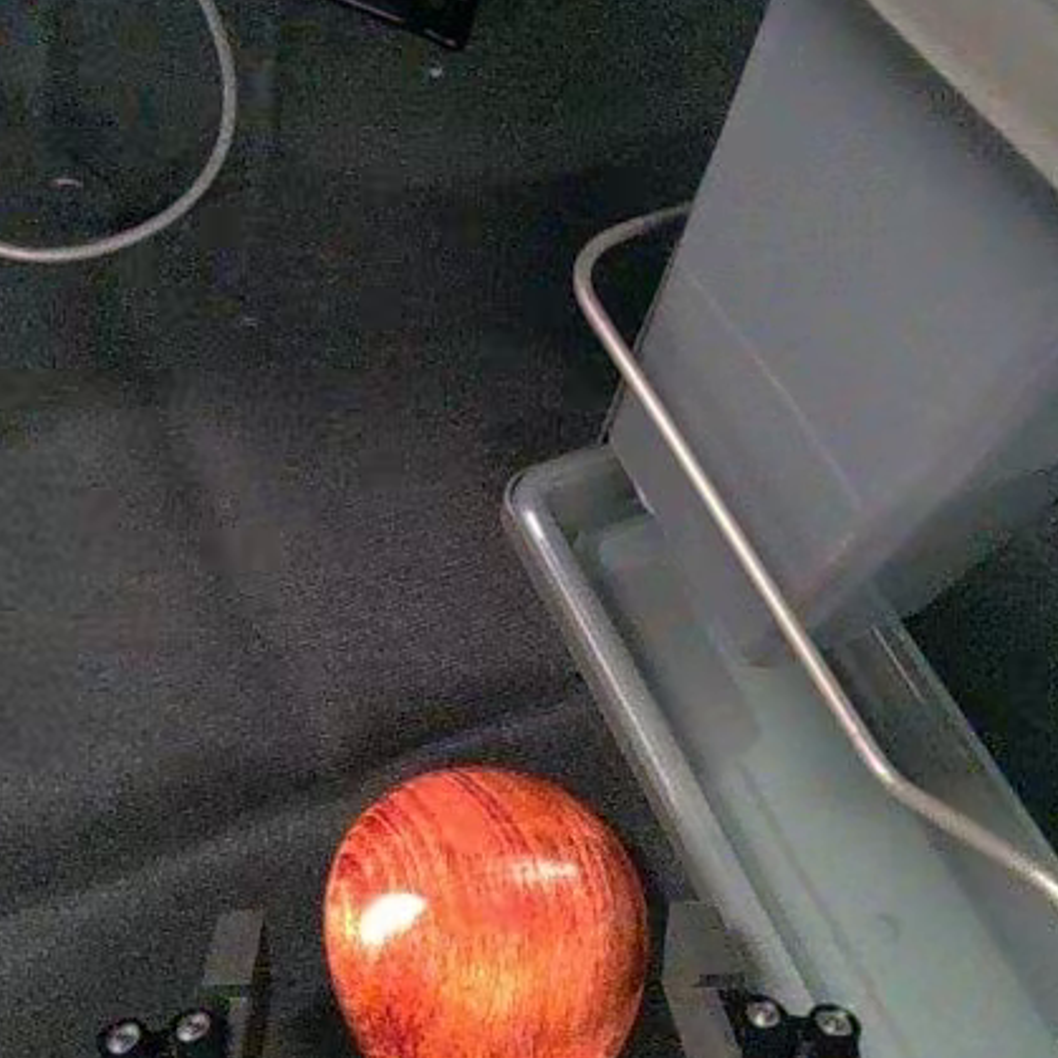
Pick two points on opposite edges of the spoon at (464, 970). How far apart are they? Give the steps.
Actual size ≈ 5.9 cm
Edge pixels: (329, 970), (647, 970)
Apparent size = 647 - 329 = 318 px
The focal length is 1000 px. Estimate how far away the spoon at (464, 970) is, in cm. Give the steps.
Depth = focal length · actual size / apparent size = 1000 · 5.9 / 318 = 18.6 cm
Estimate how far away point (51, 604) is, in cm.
23.5
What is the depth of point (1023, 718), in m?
0.226
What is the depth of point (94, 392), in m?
0.259
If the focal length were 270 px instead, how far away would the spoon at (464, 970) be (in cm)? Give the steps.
Depth = focal length · actual size / apparent size = 270 · 5.9 / 318 = 5.0 cm
